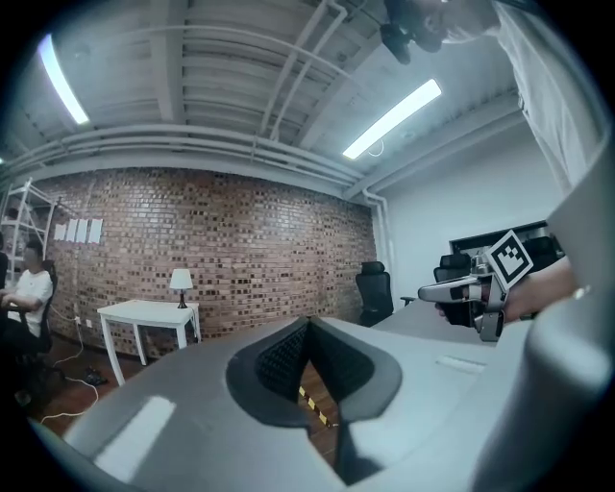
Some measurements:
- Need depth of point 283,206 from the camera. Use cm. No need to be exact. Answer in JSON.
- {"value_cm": 200}
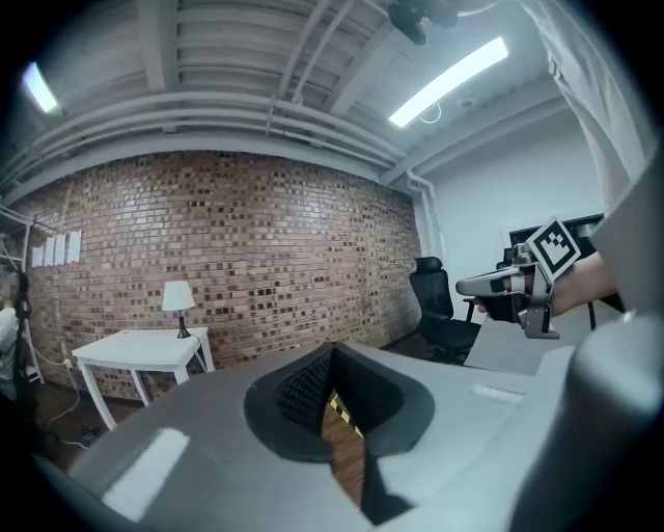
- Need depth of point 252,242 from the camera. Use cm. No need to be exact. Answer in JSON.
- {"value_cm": 125}
